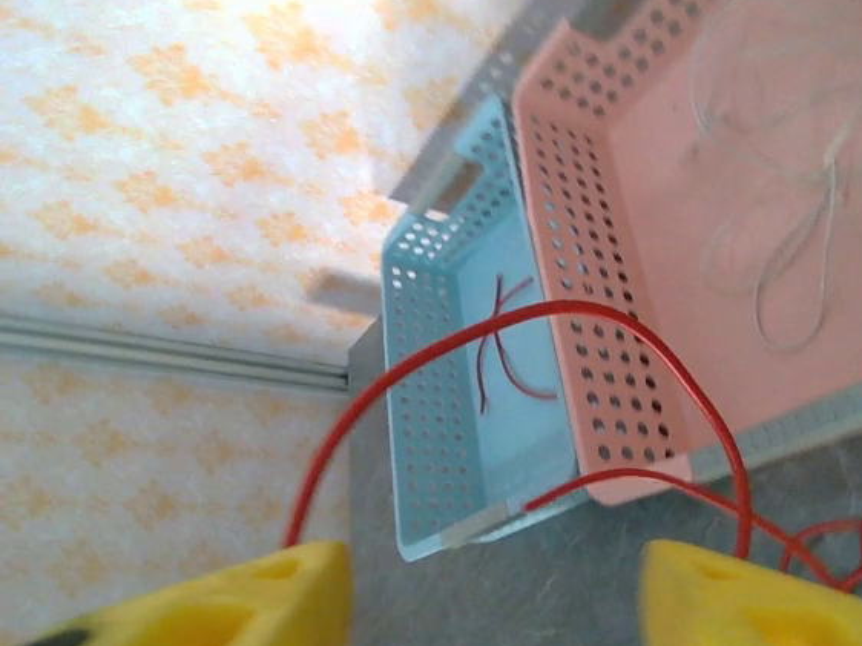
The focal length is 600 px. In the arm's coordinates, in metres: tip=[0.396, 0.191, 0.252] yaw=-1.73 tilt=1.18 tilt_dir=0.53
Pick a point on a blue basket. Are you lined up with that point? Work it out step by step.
Blue basket: at (430, 441)
Where the gripper would land, going straight down: right of the picture
Gap right in the picture ≈ -0.366 m
Gap up in the picture ≈ 0.092 m
Picture right, in the arm's axes = (cos(yaw), sin(yaw)) = (cos(-1.73), sin(-1.73)) = (-0.159, -0.987)
Picture up, in the arm's axes = (-sin(yaw), cos(yaw)) = (0.987, -0.159)
Move = gap right × picture right + gap up × picture up = -0.366 × (-0.159, -0.987) + 0.092 × (0.987, -0.159) = (0.149, 0.347) m
Target = tip + move = (0.396, 0.191) + (0.149, 0.347) = (0.545, 0.538) m
Distance to move = √(0.149² + 0.347²) = 0.378 m
Lined up (within 0.02 m)? 0.378 ≥ 0.02, so no
